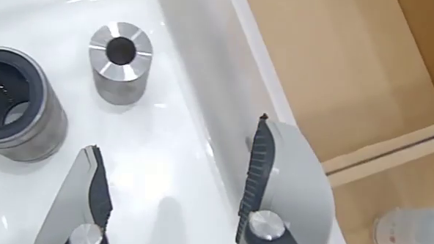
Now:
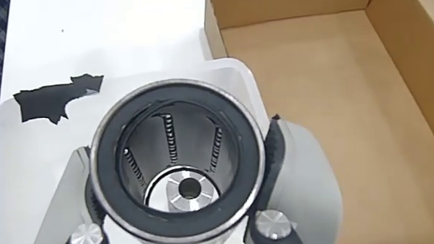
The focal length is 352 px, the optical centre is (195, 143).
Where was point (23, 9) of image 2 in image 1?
out of view
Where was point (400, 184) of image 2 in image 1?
[357, 43]
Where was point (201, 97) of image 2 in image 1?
moved
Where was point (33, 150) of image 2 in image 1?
out of view
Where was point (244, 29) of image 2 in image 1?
out of view
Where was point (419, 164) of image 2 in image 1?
[377, 21]
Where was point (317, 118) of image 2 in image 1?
out of view
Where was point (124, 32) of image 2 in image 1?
out of view
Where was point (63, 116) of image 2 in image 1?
out of view
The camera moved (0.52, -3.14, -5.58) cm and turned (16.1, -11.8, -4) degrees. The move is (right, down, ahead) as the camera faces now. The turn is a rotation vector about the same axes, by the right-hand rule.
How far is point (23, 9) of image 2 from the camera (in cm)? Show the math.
In image 1: out of view, so can't triangulate
Depth: about 42.9 cm
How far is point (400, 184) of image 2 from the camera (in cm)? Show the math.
In image 1: (357, 43)
Lens distortion: too large to triangulate
Depth: about 32.5 cm
